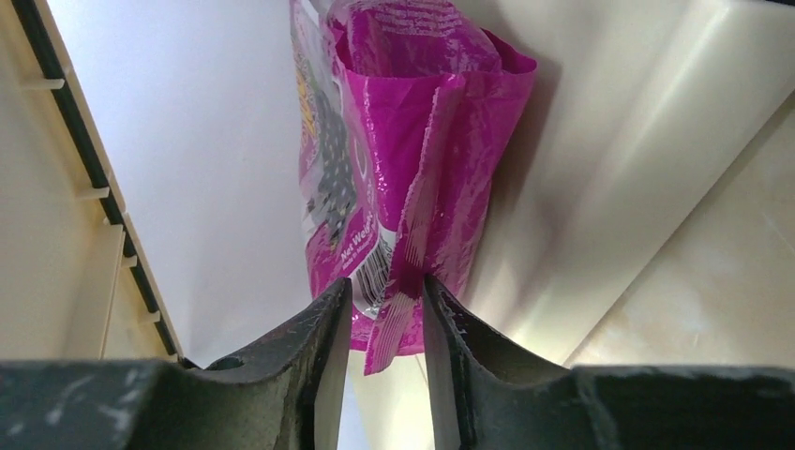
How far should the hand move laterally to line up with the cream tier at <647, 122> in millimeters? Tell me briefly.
Maybe 61 mm to the right.
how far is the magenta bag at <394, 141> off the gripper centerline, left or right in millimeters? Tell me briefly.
Just about 3 mm to the right.
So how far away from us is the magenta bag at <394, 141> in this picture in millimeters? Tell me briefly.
It's roughly 115 mm from the lens.
